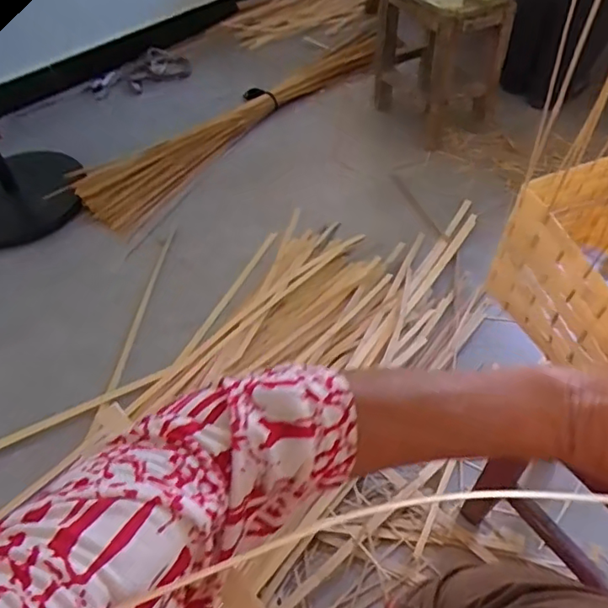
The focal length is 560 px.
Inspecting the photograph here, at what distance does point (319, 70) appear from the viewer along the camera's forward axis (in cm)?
173.3

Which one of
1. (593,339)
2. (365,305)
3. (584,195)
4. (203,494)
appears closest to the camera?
(203,494)

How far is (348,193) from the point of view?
4.791 ft

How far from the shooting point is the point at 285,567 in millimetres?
869

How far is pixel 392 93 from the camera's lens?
1668 mm

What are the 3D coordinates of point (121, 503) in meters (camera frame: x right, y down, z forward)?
(-0.080, 0.087, 0.244)

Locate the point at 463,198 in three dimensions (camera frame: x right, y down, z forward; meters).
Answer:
(0.405, -0.268, 1.415)

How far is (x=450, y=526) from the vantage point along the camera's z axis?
0.910 m

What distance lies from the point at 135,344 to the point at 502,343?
0.794 m

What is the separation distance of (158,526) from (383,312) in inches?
37.66

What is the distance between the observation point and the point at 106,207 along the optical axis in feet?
5.117

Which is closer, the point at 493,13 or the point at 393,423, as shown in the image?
the point at 393,423

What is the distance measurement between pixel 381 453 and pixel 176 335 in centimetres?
107.3

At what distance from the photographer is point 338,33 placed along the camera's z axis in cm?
204.5

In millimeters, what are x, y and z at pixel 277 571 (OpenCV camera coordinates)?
(-41, 413, 860)

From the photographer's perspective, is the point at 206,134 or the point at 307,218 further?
the point at 206,134

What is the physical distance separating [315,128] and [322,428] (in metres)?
1.504

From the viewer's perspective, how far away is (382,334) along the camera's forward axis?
1.129 metres

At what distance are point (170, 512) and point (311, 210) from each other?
3.915 feet

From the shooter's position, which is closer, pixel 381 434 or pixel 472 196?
pixel 381 434

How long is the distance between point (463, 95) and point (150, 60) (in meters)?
1.052

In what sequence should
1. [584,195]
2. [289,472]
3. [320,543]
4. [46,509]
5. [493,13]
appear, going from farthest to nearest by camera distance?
[493,13] > [320,543] > [584,195] > [289,472] > [46,509]

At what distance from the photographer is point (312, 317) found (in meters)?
1.199
